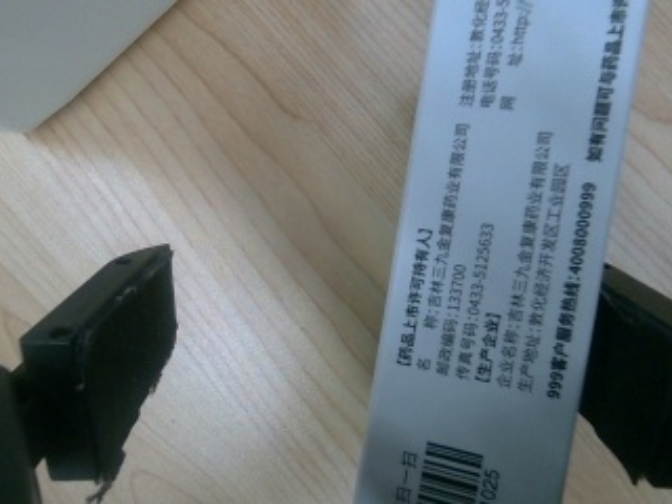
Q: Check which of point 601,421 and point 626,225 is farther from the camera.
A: Point 626,225
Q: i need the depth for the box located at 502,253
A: About 7.5 centimeters
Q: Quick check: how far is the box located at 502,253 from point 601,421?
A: About 3.3 centimeters
